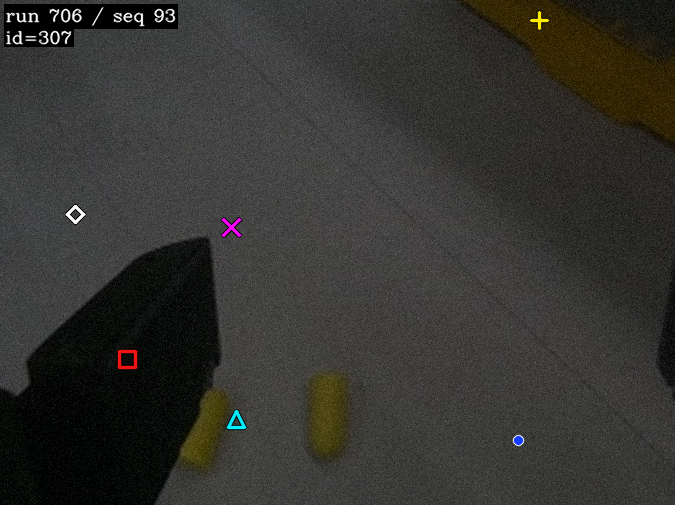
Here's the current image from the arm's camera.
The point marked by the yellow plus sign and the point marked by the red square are 25.1 centimetres apart.
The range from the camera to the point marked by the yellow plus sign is 26.0 centimetres.
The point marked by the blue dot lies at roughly 18.2 centimetres from the camera.
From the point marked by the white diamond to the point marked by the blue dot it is 19.6 centimetres.
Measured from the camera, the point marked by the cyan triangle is 19.8 centimetres away.
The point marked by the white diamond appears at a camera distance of 25.7 centimetres.
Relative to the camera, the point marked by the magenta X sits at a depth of 24.4 centimetres.
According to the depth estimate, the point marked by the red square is 7.0 centimetres from the camera.
